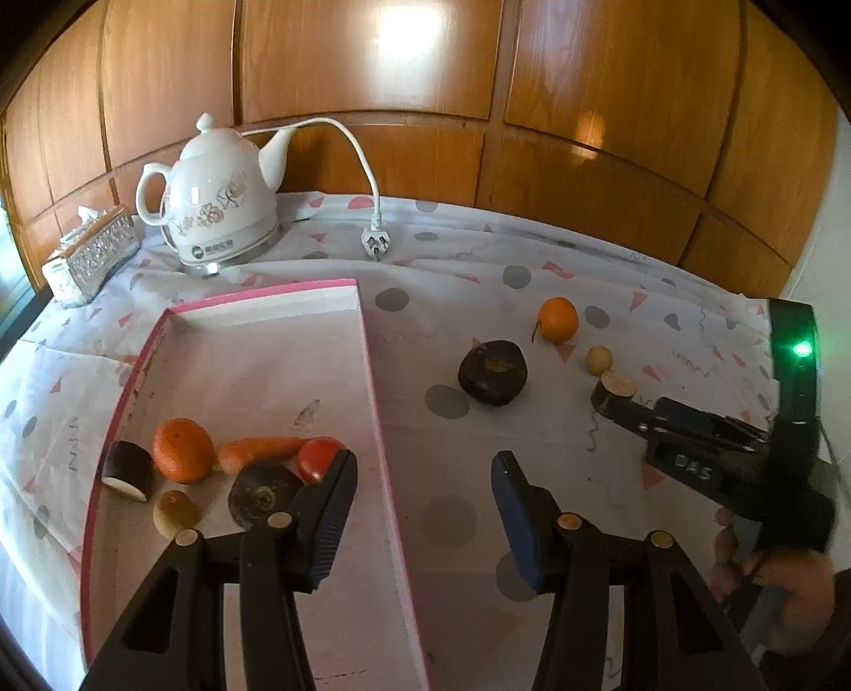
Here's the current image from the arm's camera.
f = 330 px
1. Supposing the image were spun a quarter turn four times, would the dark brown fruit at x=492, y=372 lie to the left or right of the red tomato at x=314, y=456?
Right
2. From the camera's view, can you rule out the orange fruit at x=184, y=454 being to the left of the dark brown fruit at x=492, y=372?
No
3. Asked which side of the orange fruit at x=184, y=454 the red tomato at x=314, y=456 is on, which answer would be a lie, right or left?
Left
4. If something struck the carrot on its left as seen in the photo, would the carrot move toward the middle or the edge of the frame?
The middle
